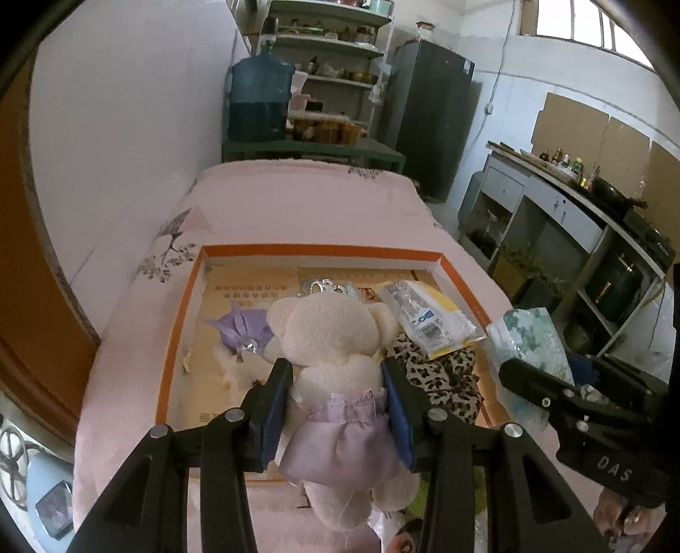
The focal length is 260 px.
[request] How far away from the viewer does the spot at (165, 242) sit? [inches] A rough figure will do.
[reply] 12 inches
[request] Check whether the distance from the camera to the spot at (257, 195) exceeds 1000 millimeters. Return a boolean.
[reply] false
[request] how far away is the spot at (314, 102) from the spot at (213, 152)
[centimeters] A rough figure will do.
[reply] 140 centimeters
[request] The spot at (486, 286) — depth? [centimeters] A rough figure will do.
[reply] 36 centimeters
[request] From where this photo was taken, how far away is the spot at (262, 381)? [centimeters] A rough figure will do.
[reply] 15 centimeters
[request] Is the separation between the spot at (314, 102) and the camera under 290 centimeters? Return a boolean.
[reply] true
